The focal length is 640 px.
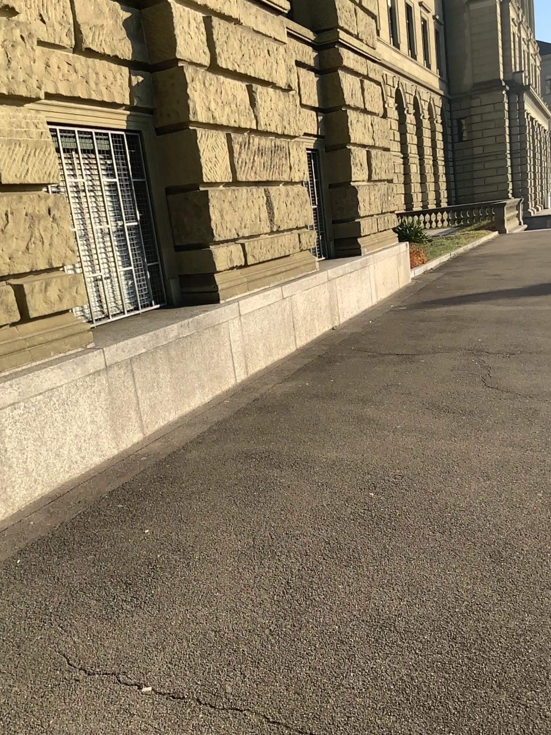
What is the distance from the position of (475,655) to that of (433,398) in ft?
8.96

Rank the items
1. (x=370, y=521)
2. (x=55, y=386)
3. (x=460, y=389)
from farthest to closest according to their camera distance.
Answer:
1. (x=460, y=389)
2. (x=55, y=386)
3. (x=370, y=521)

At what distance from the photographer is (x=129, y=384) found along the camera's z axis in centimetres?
431

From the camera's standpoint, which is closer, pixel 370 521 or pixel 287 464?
pixel 370 521

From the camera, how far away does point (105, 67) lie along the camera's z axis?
4.91 m

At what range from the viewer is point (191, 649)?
226cm

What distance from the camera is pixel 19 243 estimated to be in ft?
12.2

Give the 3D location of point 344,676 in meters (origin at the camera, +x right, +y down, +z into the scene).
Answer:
(0.22, 1.00, 2.08)

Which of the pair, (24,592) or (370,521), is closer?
(24,592)

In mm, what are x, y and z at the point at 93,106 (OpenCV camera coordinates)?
(-1326, -1901, 4612)

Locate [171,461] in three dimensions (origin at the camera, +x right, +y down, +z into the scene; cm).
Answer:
(-65, 59, 398)

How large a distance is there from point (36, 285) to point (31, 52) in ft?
4.52

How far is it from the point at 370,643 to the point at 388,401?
2.68 meters

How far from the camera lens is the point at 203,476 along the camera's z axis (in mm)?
3736

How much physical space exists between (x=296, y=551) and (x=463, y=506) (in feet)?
2.84

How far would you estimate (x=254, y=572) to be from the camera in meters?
2.70

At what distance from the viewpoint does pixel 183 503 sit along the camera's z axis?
3.40 meters

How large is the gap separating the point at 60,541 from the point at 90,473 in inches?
31.5

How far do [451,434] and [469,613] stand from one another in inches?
70.1

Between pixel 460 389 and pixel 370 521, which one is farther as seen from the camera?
pixel 460 389

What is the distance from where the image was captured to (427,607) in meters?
2.37

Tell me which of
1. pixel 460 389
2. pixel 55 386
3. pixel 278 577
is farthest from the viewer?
pixel 460 389

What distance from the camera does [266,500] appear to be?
3.36 m
